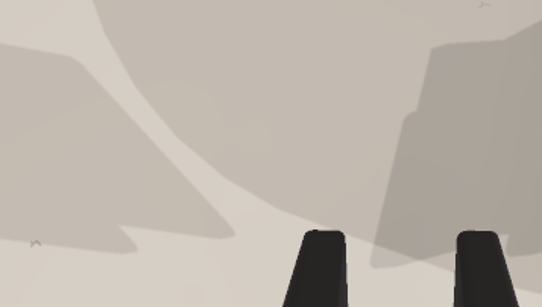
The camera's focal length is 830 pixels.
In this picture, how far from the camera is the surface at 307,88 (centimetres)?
13.8 centimetres.
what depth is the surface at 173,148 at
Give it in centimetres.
It's about 13.9 centimetres away.
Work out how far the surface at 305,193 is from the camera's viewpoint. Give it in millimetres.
138 millimetres.
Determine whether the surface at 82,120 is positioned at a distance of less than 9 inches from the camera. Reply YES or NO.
YES
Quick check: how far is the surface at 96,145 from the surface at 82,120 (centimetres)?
I'd say 0.4 centimetres.
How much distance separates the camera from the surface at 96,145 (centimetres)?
Its depth is about 13.9 centimetres.
